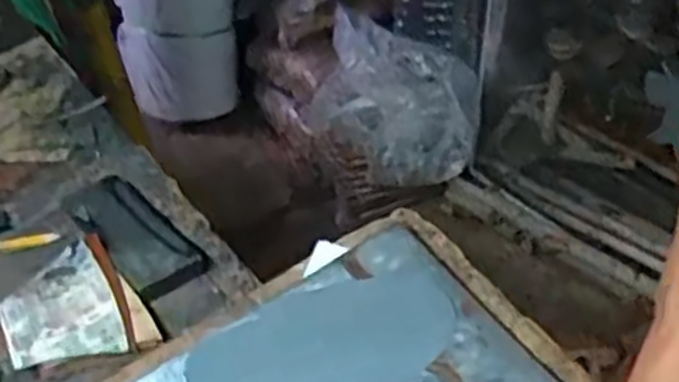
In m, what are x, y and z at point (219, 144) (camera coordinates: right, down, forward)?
(-0.312, -0.123, 2.232)

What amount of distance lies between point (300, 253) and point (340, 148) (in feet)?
0.83

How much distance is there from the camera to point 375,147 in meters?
1.75

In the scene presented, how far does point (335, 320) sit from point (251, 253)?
4.331 feet

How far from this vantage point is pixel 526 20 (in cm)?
181.5

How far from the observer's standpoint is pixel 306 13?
1.98 metres

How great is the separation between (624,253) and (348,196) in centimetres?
62.6

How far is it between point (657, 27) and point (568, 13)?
0.735ft

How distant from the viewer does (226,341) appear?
53.4cm

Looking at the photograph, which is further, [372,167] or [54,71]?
[372,167]

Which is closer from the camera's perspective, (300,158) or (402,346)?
(402,346)

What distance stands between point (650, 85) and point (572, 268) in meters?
0.43

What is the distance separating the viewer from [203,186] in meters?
2.24

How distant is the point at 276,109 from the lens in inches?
85.32

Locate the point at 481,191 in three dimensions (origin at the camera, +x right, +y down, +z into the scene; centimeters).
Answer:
(32.1, 0.0, 184.0)

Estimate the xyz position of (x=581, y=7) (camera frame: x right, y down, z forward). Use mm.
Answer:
(540, -410, 1794)

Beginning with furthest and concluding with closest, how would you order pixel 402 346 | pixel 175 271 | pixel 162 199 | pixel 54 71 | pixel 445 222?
pixel 445 222
pixel 54 71
pixel 162 199
pixel 175 271
pixel 402 346

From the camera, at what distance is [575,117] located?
1.82 meters

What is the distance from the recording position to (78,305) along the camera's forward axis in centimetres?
60.3

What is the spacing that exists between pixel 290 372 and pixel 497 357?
0.13m

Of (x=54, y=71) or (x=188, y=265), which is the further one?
(x=54, y=71)

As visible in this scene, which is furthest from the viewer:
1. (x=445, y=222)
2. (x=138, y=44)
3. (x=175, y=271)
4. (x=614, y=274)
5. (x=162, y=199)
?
(x=138, y=44)

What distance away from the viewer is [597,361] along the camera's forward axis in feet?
4.95
